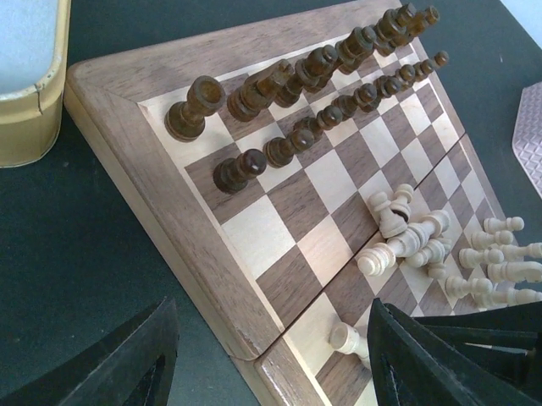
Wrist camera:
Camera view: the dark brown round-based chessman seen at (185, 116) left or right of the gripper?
Left.
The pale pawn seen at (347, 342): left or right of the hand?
Right.
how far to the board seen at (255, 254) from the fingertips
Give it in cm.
Approx. 6.1 cm.
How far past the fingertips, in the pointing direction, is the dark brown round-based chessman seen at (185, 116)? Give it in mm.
Approx. 65 mm.
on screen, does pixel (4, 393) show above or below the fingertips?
Below.
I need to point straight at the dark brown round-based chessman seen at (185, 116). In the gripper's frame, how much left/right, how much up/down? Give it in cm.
Left by 3.7 cm, up by 4.6 cm.
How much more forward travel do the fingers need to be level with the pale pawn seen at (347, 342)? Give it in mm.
Approx. 45 mm.
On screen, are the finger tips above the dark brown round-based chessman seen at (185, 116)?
No.
